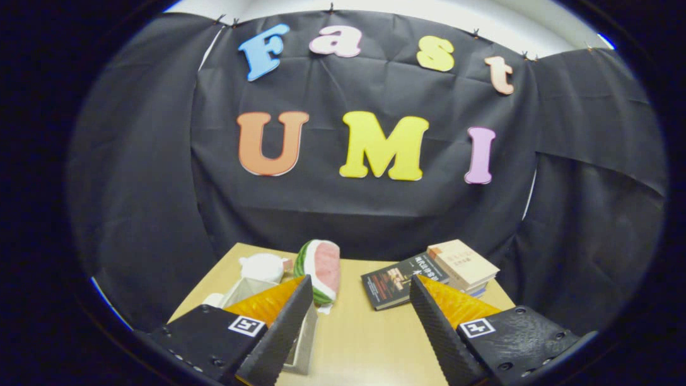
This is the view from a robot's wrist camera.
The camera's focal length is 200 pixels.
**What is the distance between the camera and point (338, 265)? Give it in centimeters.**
Roughly 67.3 centimeters.

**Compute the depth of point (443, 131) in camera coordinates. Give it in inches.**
Approximately 31.3 inches.

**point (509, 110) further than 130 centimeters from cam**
No

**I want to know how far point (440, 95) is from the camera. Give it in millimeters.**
About 758 millimeters from the camera.

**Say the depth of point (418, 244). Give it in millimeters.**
It's about 899 millimeters away.

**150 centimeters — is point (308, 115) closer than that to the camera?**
Yes

